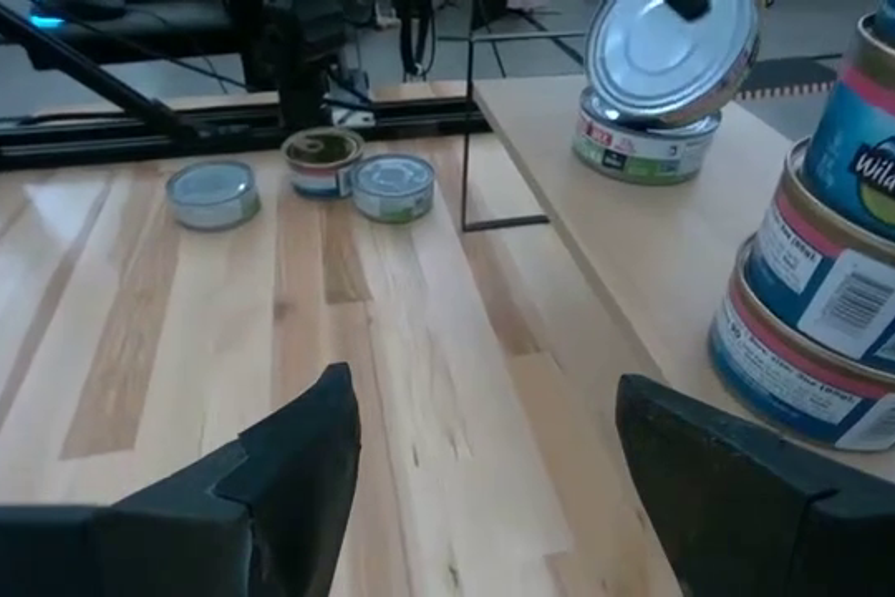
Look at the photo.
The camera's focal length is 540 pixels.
Turning the image 90 degrees clockwise, in which half would the blue-labelled tin @ <872, 297> land, bottom or top? Answer: bottom
Turning the image 90 degrees counterclockwise, in which half would the salmon tin @ <854, 407> land, top or bottom? Answer: top
